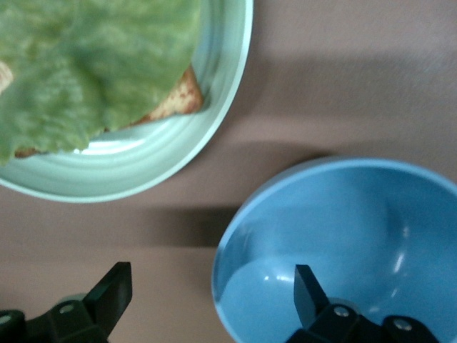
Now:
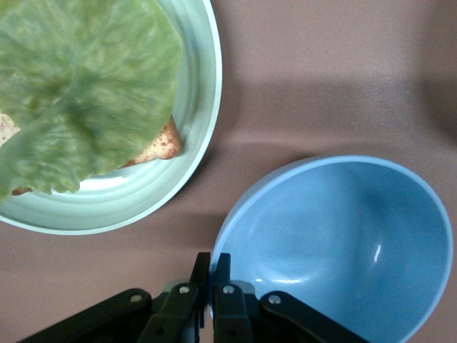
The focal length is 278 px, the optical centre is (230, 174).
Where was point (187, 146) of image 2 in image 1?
[208, 102]
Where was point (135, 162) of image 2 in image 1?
[150, 118]
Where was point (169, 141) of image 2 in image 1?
[189, 91]
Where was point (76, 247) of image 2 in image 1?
[88, 218]
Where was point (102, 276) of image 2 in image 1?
[116, 249]
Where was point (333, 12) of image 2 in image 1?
out of view
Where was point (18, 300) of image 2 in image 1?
[32, 273]
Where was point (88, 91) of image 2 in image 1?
[94, 30]
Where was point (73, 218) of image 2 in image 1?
[83, 184]
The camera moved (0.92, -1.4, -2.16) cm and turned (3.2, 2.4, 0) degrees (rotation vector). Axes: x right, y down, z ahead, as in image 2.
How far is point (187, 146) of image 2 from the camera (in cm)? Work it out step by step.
Match in image 1: (208, 102)
Lens distortion: small
With the camera's turn undone = (208, 102) rotated by (-3.2, -2.4, 0) degrees = (197, 118)
Disparity in y = 118 - 146 = -28 px
Pixels from centre = 118 - 174 = -56 px
Depth = (focal length * move down - pixels from centre * move ahead) / disparity = (278 * (-1.4) - (-56) * (-2.16)) / (-28) = (-389.2 - 120.96) / (-28) = -510.16 / (-28) = 18.2 cm
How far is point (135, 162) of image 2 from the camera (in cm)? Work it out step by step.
Match in image 1: (150, 118)
Lens distortion: small
With the camera's turn undone = (150, 118) rotated by (-3.2, -2.4, 0) degrees = (138, 133)
Disparity in y = 133 - 162 = -29 px
Pixels from centre = 133 - 174 = -41 px
Depth = (focal length * move down - pixels from centre * move ahead) / disparity = (278 * (-1.4) - (-41) * (-2.16)) / (-29) = (-389.2 - 88.56) / (-29) = -477.76 / (-29) = 16.5 cm
